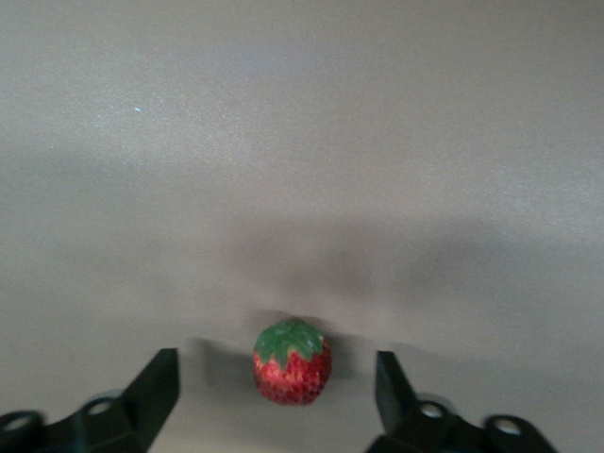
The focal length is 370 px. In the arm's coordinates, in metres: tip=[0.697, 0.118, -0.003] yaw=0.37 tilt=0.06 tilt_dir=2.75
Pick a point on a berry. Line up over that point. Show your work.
Berry: pixel (292, 363)
Spot straight below the gripper: (280, 360)
Error right in the picture: about 0.007 m
Error up in the picture: about 0.010 m
Picture right, in the arm's axes = (cos(yaw), sin(yaw)) = (cos(0.37), sin(0.37)) = (0.932, 0.362)
Picture up, in the arm's axes = (-sin(yaw), cos(yaw)) = (-0.362, 0.932)
Move = error right * picture right + error up * picture up = 0.007 * (0.932, 0.362) + 0.010 * (-0.362, 0.932) = (0.003, 0.012) m
Goal = tip + move = (0.697, 0.118) + (0.003, 0.012) = (0.700, 0.130) m
Distance to move = sqrt(0.003^2 + 0.012^2) = 0.012 m
Lined up to begin with (within 0.02 m)? 0.012 < 0.02, so yes
